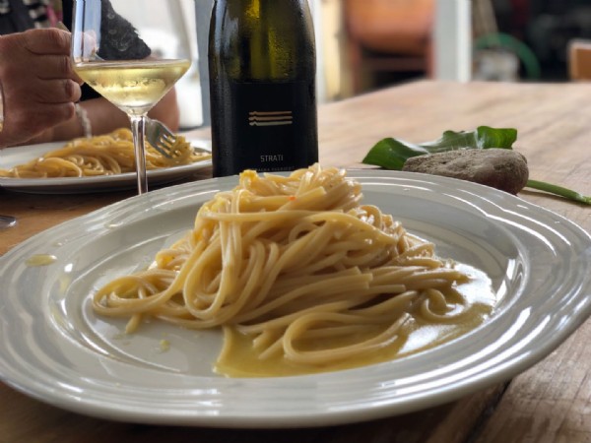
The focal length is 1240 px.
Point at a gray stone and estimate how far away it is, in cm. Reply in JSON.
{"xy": [476, 166], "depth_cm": 95.8}
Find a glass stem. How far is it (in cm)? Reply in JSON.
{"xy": [140, 150], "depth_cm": 95.0}
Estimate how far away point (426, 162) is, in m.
1.00
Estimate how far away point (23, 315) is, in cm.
72.2
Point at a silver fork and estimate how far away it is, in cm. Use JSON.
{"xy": [161, 137], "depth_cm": 113.3}
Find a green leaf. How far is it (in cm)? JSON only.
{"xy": [459, 142], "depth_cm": 107.3}
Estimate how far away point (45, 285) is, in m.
0.77
